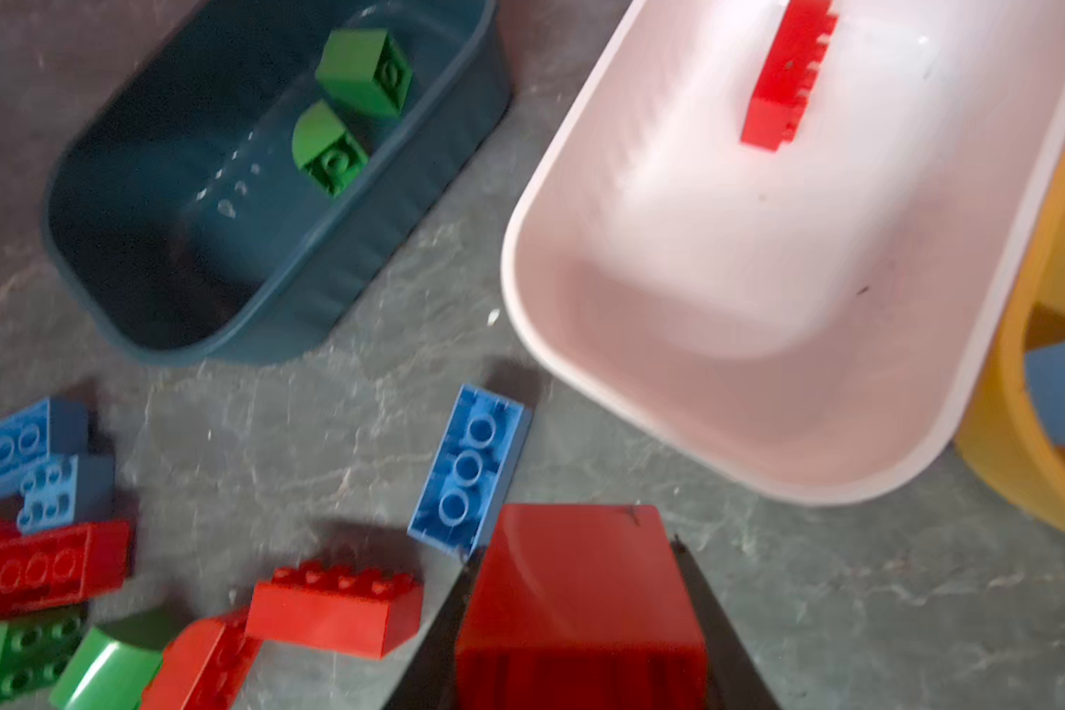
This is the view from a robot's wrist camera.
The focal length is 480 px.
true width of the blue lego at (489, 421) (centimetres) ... 3.6
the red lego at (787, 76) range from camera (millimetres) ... 221
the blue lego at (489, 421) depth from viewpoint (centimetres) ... 21.7
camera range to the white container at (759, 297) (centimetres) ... 22.8
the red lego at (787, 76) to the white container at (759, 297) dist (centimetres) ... 9.6
